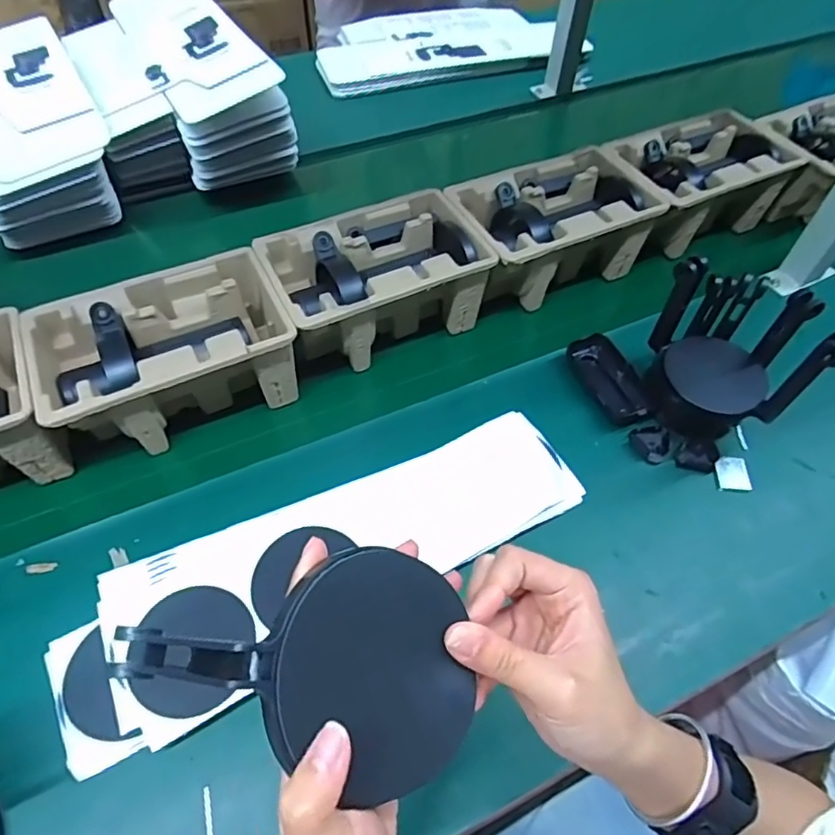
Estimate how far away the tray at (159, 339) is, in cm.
56.5
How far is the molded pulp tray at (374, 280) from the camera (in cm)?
62.9
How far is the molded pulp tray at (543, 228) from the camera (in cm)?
69.1
